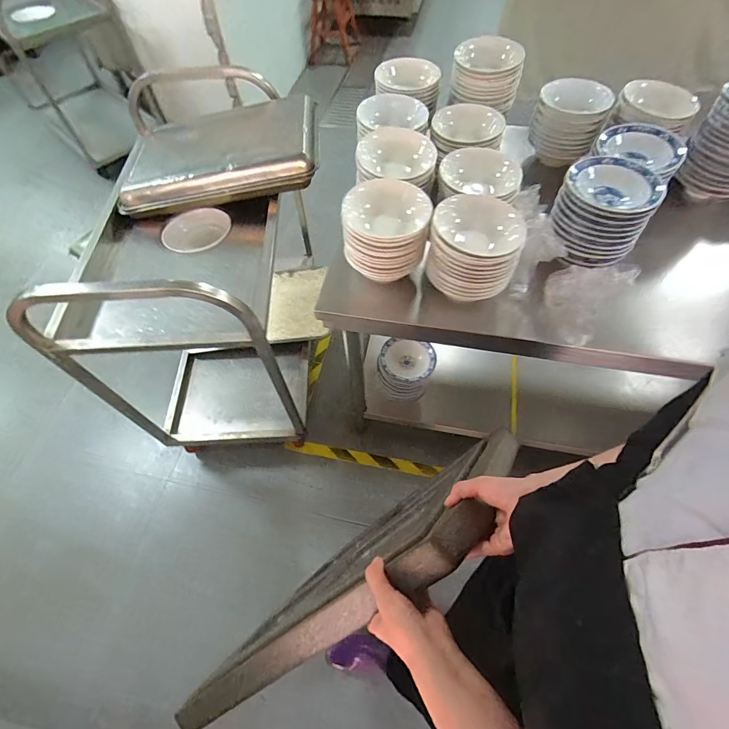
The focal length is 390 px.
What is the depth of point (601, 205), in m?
0.747
